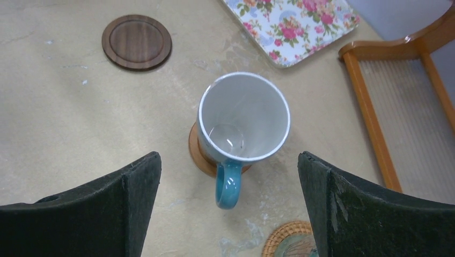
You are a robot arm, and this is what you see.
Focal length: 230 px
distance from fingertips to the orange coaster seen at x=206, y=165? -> Approximately 5.5 inches.
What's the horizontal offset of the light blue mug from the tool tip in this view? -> Approximately 0.6 inches to the right.
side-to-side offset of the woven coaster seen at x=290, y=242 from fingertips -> I'd say 2.6 inches to the right.
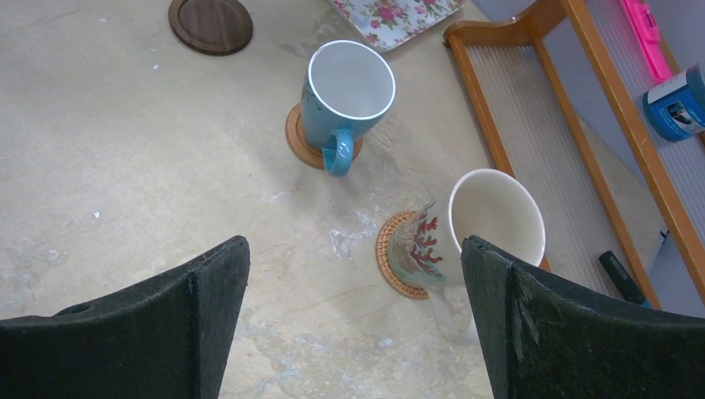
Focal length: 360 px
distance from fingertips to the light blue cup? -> Approximately 9.9 inches.
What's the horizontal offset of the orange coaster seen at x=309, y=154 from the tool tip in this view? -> Approximately 2.1 inches to the left.
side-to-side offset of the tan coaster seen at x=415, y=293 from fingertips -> I'd say 2.5 inches to the right.
